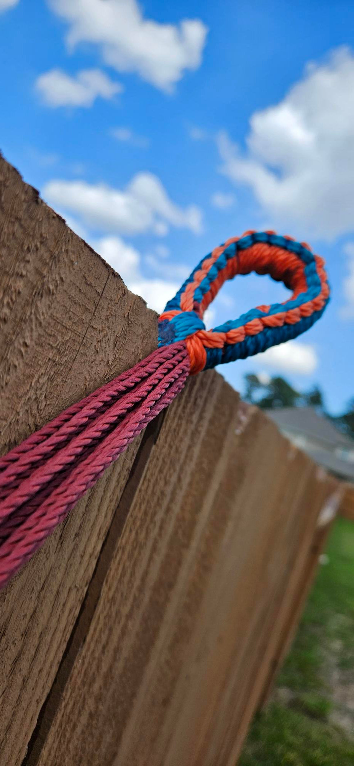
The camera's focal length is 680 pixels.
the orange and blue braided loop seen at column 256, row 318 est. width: 0.045 m
